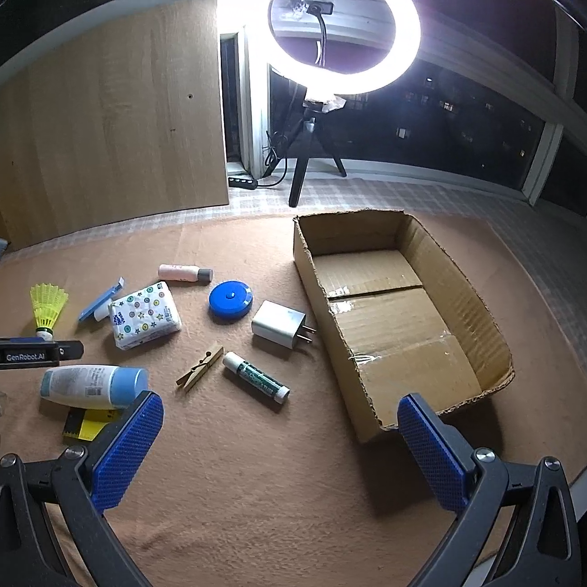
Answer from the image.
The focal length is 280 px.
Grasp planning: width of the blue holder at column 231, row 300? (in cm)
4.9 cm
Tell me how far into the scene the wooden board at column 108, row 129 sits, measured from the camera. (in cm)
33.2 cm
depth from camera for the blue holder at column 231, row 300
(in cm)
30.6 cm
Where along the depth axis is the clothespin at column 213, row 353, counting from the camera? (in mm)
268 mm
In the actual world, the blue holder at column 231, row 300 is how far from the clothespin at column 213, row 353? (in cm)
6.7 cm
